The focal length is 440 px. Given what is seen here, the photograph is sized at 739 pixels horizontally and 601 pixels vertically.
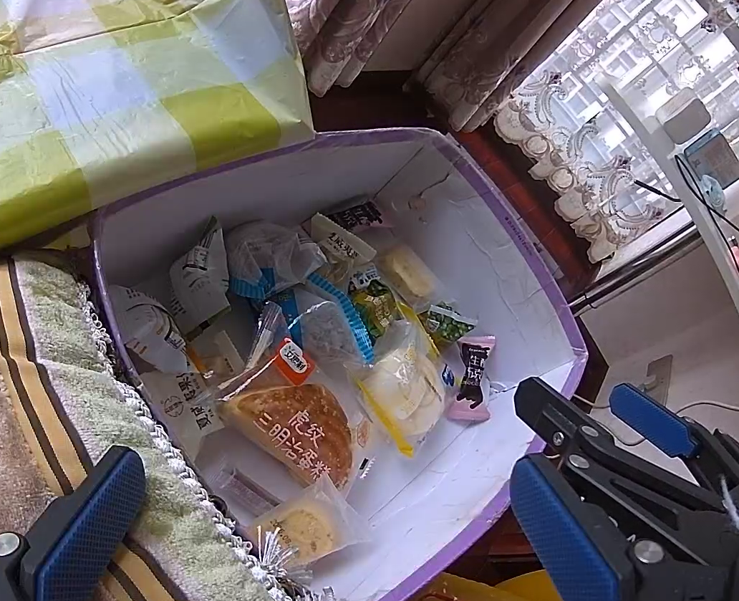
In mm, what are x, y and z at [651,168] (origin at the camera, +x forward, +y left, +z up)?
(1275, -1001, 471)

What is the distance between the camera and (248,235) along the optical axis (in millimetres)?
290

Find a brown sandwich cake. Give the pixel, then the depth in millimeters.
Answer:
(295, 427), 243 millimeters

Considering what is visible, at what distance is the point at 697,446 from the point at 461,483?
0.564 feet

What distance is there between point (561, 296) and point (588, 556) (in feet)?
1.067

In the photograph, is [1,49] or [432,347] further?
[432,347]

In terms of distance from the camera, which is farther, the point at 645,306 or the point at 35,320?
the point at 645,306

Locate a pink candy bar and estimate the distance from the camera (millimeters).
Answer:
[474,380], 382 millimeters

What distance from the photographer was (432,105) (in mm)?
1611

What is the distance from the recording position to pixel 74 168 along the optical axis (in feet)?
0.503

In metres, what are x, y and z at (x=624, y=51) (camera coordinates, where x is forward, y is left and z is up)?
(1.253, -0.971, 0.930)

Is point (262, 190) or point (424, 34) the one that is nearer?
point (262, 190)

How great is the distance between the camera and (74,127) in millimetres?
161

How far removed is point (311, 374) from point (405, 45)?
1467 millimetres

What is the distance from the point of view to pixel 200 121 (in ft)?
0.660

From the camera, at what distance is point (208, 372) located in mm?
261

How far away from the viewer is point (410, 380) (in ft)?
1.040

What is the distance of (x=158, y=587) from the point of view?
0.258 ft

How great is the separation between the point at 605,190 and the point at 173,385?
1599 mm
